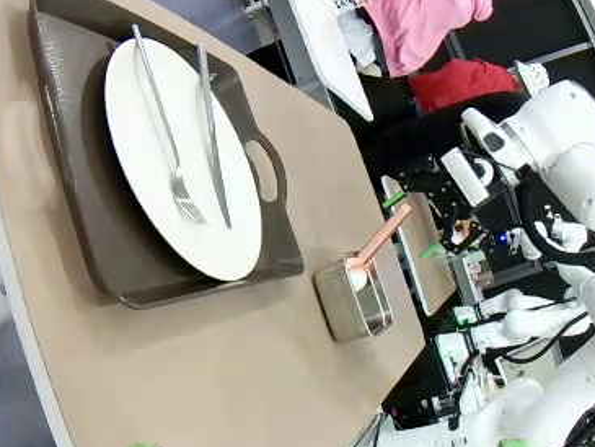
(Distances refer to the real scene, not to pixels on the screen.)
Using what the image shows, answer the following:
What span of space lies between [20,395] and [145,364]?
3.425ft

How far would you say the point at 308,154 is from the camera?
1.030m

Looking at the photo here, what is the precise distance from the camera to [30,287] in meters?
0.351

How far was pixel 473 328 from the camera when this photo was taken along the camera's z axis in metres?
2.365

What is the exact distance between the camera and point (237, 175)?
667mm

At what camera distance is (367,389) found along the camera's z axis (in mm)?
869

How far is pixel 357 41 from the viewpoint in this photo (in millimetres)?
2417

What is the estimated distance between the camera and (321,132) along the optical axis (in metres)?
1.166

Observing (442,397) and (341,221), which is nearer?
(341,221)

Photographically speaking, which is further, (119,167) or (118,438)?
(119,167)

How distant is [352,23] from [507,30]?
111.17 inches

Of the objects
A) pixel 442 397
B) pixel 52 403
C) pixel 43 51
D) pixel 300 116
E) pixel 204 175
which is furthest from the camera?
pixel 442 397

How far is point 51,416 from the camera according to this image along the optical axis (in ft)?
1.096

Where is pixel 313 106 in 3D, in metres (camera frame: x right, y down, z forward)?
(0.032, -0.238, 1.195)

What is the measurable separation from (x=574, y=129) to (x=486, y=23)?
14.196ft

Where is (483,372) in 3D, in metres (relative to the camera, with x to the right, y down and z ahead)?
(0.932, 0.736, 2.797)

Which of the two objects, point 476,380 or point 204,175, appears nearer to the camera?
point 204,175

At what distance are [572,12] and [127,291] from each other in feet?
16.169

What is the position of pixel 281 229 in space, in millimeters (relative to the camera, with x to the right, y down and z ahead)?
(-20, 7, 740)

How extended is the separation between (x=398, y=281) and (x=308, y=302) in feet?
1.930

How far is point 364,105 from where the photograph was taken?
6.462 feet

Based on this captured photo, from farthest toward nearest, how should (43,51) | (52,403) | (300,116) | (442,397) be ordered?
(442,397)
(300,116)
(43,51)
(52,403)

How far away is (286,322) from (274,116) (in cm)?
37.5
